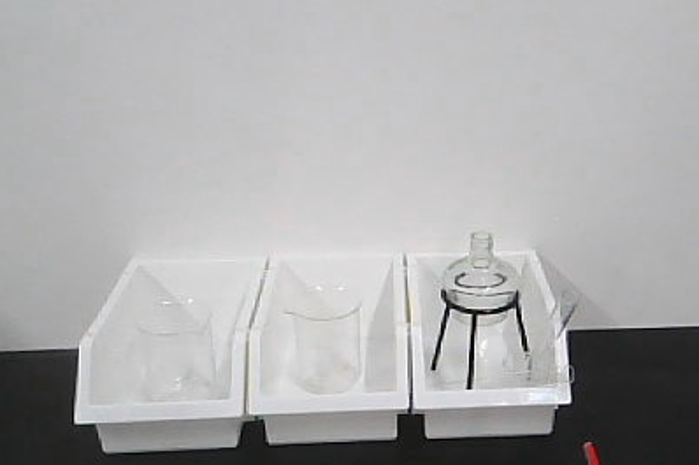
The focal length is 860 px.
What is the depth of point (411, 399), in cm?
83.5
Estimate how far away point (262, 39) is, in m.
0.909
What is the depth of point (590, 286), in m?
1.050
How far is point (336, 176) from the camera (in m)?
0.973
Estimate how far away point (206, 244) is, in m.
0.993
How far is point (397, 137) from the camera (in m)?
0.963
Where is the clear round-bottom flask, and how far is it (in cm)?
(478, 290), 90.2 cm
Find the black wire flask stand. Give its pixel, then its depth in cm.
(471, 336), 103.7 cm
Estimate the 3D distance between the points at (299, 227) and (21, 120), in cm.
31.4
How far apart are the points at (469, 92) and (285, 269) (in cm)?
29.2
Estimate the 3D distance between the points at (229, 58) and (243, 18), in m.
0.045
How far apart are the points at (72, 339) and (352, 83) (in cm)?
46.1
